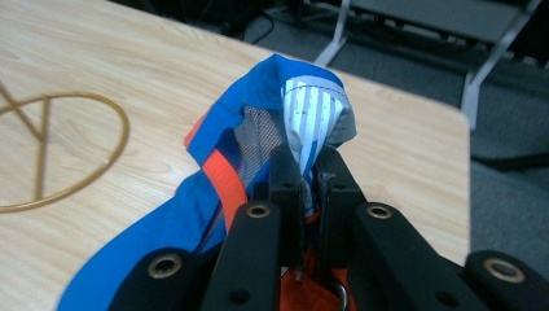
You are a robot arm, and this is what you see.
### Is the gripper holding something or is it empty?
The gripper is holding a piece of bunched-up blue and orange fabric.

### How far does the pinched fabric at (315, 122) lie from the point of view of this shot?
9.7 centimetres

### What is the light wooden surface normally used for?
Putting things on or working at.

### How much distance lies between point (386, 130) and the pinched fabric at (315, 122), point to point?
26.3 centimetres

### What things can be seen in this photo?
A black gripper, blue and orange fabric with a mesh part and a striped part, a light wooden tabletop, a tan ring-shaped object, metal legs and a dark floor.

### Give me the depth of point (346, 62).
158.5 centimetres

